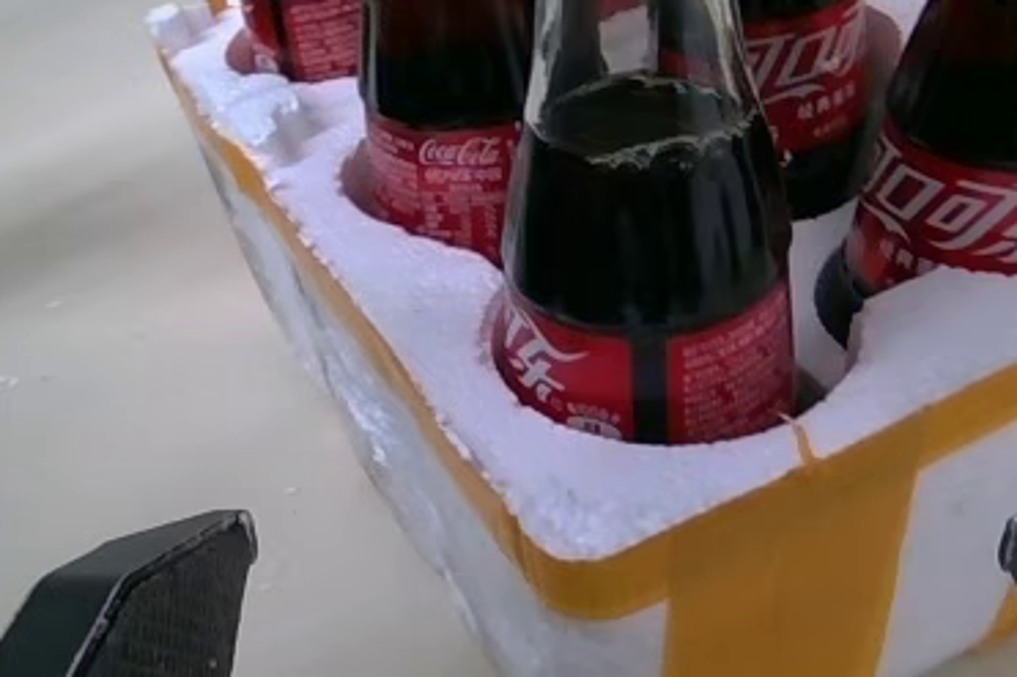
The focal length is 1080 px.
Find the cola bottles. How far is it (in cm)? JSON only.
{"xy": [645, 242], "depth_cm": 15.8}
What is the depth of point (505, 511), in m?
0.167
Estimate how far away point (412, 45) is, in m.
0.213
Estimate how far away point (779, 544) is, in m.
0.171
